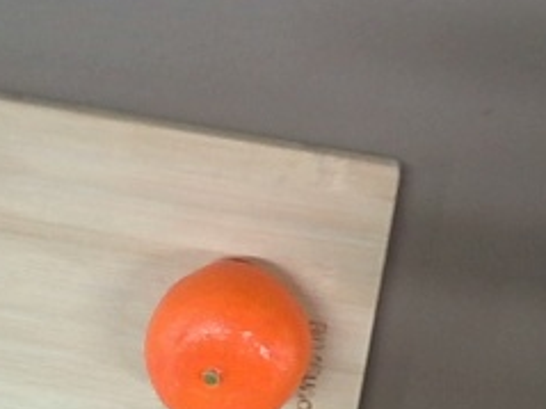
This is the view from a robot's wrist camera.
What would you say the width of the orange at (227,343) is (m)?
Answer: I'd say 0.078 m.
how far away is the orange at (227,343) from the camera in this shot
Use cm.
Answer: The camera is 38.4 cm from the orange at (227,343).
